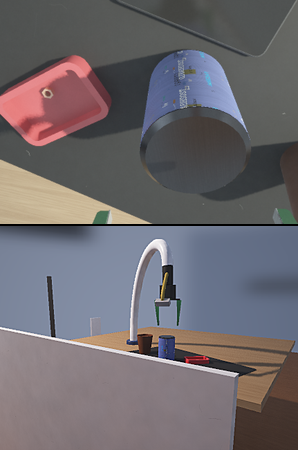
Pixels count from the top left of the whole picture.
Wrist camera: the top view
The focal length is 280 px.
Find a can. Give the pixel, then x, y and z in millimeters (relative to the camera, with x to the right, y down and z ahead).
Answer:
(192,126), at (27, 9, 168)

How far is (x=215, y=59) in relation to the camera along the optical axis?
0.849ft

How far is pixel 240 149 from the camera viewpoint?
0.572ft

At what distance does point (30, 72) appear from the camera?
0.919ft

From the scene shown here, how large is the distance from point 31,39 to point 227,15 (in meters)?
0.175

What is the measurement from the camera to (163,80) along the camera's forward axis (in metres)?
0.215

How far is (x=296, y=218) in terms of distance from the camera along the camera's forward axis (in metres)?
0.249

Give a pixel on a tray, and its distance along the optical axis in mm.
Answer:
(61,107), 295 mm

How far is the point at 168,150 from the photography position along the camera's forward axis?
0.179m

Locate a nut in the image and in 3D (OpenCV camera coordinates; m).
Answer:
(48, 94), at (-0.100, -0.017, 0.286)

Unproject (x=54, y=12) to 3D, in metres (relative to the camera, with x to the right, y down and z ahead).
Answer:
(-0.081, -0.085, 0.249)

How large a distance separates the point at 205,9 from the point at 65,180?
26.0 cm

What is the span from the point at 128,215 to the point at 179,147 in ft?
0.815

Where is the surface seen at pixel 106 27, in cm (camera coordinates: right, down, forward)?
(-3.7, -7.4, 25.1)

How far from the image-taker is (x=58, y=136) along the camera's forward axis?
0.973 ft

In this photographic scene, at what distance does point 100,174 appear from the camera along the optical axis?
346 mm
